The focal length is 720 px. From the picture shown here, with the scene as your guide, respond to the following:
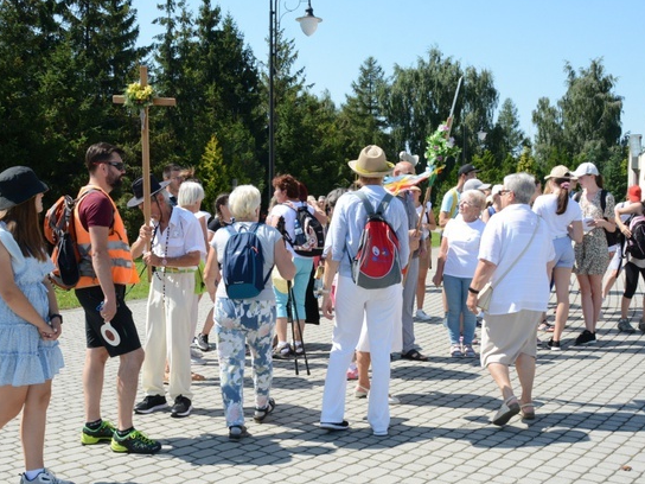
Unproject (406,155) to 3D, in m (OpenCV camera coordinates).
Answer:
(1.03, -1.06, 8.95)

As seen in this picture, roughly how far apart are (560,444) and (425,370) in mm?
2629

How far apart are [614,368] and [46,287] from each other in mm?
6208

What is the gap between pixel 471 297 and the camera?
5.97m

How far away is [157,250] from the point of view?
20.4 ft

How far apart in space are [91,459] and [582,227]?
6327 millimetres

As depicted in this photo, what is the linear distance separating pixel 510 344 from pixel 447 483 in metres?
1.57

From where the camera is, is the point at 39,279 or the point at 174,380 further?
the point at 174,380

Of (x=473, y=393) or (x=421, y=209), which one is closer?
(x=473, y=393)

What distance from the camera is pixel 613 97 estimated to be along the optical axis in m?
56.9

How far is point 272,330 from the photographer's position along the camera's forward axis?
18.4ft

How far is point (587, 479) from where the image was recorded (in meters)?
4.66

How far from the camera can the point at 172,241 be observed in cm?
621

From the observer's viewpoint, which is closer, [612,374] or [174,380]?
[174,380]

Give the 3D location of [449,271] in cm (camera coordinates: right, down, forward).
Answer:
(149, 34, 848)

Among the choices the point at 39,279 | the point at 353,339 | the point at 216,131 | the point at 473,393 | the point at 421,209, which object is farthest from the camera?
the point at 216,131

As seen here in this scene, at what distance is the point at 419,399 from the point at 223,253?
2.50 meters

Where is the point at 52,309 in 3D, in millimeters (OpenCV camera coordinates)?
(-1639, 407, 4315)

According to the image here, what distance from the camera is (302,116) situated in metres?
55.7

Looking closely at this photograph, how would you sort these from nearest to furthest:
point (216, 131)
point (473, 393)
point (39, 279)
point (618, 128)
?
point (39, 279)
point (473, 393)
point (216, 131)
point (618, 128)

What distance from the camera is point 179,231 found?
6.24m

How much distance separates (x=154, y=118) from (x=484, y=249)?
37620 millimetres

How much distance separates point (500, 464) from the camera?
4961 millimetres
